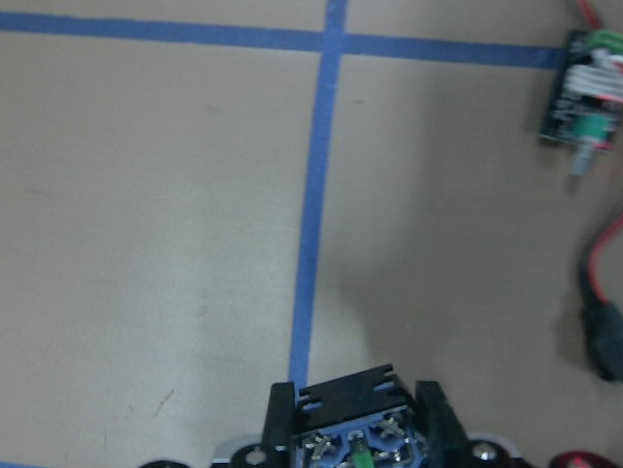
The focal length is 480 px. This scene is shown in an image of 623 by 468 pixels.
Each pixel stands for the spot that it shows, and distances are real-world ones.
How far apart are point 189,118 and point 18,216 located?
0.105m

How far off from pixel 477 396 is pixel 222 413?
0.131 metres

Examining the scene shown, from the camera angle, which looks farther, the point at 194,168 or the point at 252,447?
the point at 194,168

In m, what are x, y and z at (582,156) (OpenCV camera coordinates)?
(0.125, -0.036, 0.221)

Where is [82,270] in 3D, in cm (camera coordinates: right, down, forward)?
(-11.9, 1.9, 25.3)

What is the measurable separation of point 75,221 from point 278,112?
12.0 centimetres

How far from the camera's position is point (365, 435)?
14.0 cm

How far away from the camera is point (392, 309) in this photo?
241 millimetres

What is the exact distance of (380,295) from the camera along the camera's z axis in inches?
9.50

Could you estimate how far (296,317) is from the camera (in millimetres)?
245

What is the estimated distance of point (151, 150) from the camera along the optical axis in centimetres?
24.8

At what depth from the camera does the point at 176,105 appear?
0.805 feet

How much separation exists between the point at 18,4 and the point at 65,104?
57 mm

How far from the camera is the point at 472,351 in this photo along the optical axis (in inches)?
9.44

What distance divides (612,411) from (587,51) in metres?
0.173

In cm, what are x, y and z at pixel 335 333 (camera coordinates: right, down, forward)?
(1.2, 5.0, 24.4)

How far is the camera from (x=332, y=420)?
0.461 feet

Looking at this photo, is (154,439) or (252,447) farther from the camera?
(154,439)

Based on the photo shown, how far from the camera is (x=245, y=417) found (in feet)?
0.822

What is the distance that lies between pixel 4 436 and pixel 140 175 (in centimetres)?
16.2
